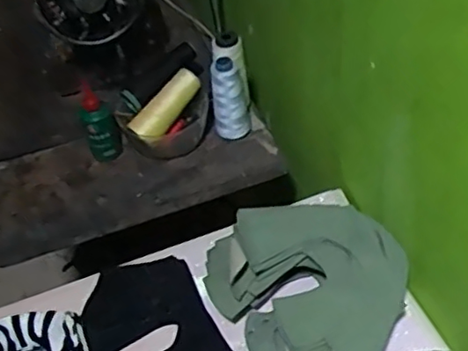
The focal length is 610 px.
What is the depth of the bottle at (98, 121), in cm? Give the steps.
Edges: (84, 81), (109, 161)
Actual size ≈ 10.9 cm
Size in the image = √((109 − 84)² + (161 − 81)²) = 84 px
Depth = focal length × actual size ÷ size in the image = 610 × 10.9 ÷ 84 = 79.2 cm
